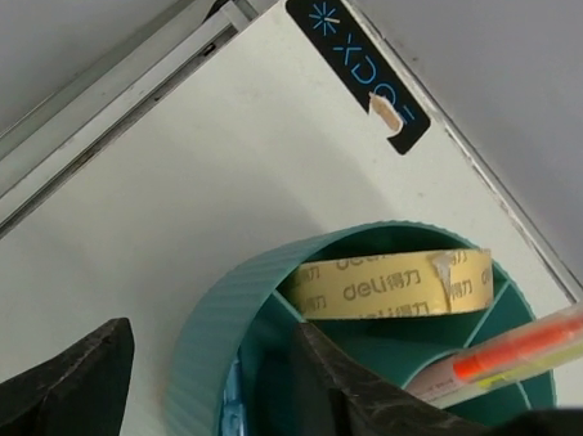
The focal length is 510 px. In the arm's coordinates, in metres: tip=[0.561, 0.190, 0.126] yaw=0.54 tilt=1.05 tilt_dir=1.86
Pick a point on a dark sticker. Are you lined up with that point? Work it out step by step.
Dark sticker: pixel (315, 8)
Spot straight below the gripper: (136, 332)
Offset right in the picture ~ 0.094 m
Offset up in the picture ~ 0.183 m
Picture right, in the arm's axes = (cos(yaw), sin(yaw)) = (cos(0.54), sin(0.54)) = (0.858, 0.514)
Picture up, in the arm's axes = (-sin(yaw), cos(yaw)) = (-0.514, 0.858)
Move = offset right * picture right + offset up * picture up = 0.094 * (0.858, 0.514) + 0.183 * (-0.514, 0.858) = (-0.013, 0.205) m
Target = tip + move = (0.561, 0.190) + (-0.013, 0.205) = (0.548, 0.395) m
Length of the move = sqrt((-0.013)**2 + 0.205**2) = 0.205 m
Lined up (within 0.02 m)? 0.205 >= 0.02, so no
